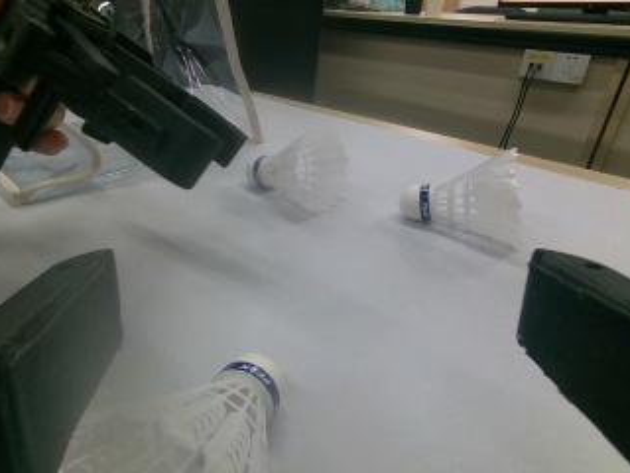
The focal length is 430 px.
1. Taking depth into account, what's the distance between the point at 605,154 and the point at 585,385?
1525 millimeters
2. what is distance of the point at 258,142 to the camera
457 millimeters
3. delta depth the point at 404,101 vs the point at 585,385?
1595 millimeters
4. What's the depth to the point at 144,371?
181 millimeters
